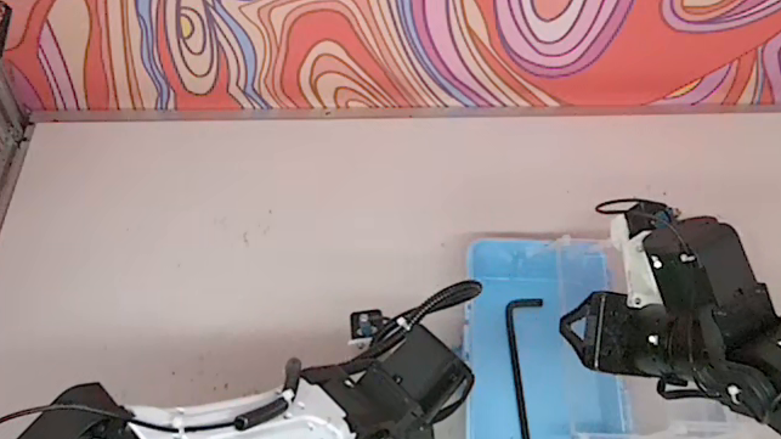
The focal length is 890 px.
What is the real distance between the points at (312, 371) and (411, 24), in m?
0.633
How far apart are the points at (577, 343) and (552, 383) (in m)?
0.196
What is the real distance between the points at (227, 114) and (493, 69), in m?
0.383
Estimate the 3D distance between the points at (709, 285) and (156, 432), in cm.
38.2
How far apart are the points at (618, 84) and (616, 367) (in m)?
0.617
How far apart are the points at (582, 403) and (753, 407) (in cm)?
38.3
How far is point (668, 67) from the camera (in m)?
1.239
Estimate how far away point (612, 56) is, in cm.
121.9
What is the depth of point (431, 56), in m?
1.219
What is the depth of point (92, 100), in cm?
126.0
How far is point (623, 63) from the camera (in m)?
1.234
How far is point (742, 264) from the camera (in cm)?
63.3
